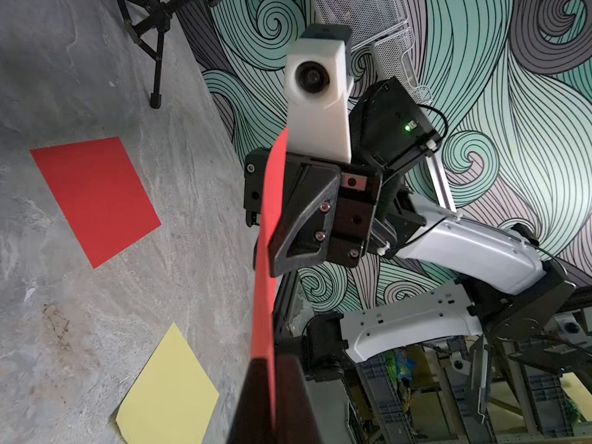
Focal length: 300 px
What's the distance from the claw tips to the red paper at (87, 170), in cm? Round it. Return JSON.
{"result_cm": 33}
